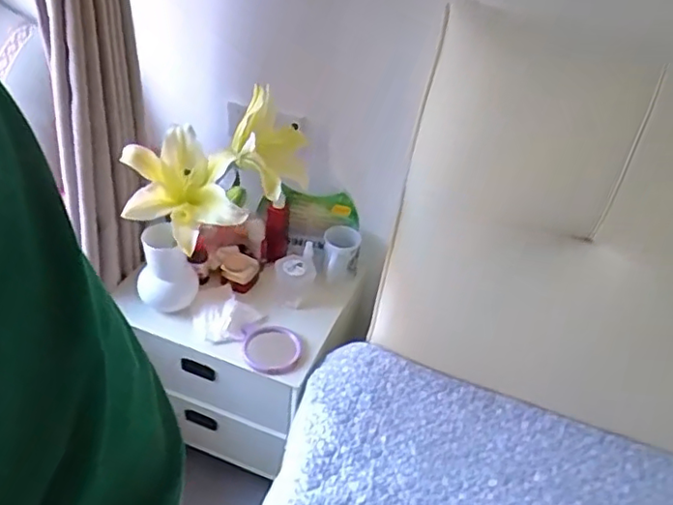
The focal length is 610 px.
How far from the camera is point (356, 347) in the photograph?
3.637 feet

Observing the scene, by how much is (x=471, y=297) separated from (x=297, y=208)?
16.84 inches

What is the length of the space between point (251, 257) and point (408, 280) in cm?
34.0

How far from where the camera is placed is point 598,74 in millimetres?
643

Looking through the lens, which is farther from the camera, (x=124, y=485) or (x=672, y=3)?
(x=672, y=3)

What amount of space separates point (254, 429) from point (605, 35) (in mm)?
967

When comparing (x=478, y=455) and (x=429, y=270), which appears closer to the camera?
(x=478, y=455)

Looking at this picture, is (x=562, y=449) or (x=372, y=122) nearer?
(x=562, y=449)

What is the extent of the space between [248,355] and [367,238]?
0.39m

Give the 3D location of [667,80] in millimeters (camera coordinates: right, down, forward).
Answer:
(348, -180, 642)

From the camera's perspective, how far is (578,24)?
56.1cm

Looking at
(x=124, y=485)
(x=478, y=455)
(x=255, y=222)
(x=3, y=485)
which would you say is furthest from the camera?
(x=255, y=222)

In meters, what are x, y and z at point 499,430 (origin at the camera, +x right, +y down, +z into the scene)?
(0.269, 0.295, 1.012)

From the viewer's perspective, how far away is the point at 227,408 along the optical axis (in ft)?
4.05

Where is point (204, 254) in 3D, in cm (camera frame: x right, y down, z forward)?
(-26.8, 0.5, 124.4)

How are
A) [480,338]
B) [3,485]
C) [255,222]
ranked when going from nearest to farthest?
1. [3,485]
2. [480,338]
3. [255,222]

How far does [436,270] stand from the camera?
3.735 feet

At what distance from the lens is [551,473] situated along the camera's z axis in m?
0.97

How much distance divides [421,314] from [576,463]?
0.38 metres

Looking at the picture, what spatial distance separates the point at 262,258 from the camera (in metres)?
1.31

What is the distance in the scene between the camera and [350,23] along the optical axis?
0.89 meters

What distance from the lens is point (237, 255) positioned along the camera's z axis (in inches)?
50.93

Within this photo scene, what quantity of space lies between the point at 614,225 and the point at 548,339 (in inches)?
10.44
